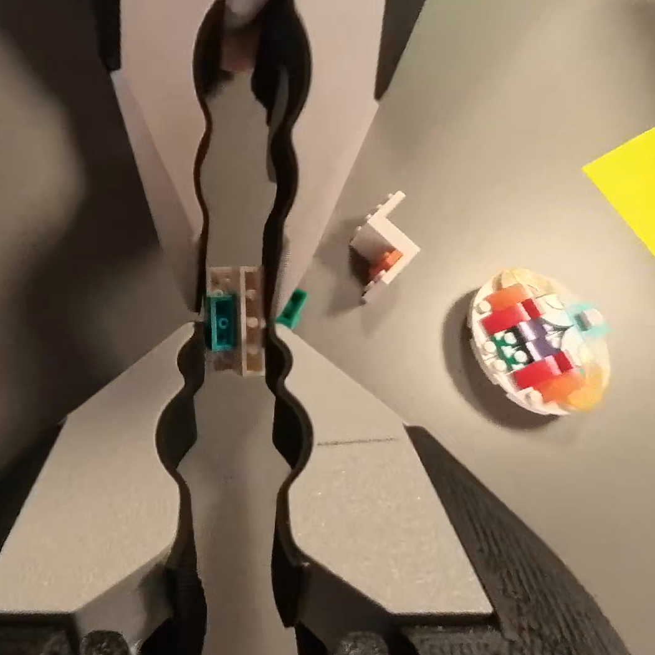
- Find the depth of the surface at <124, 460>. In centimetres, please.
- Around 8.1 centimeters.
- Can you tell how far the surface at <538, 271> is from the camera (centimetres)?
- Around 25.8 centimeters.
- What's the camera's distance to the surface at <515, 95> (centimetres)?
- Around 30.7 centimeters.
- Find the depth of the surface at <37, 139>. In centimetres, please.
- Around 18.0 centimeters.
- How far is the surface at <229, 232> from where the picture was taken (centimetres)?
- Around 19.9 centimeters.
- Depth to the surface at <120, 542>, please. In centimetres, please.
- Around 6.6 centimeters.
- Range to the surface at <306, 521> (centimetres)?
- Around 7.4 centimeters.
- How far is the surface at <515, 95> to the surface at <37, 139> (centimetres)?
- Around 24.7 centimeters.
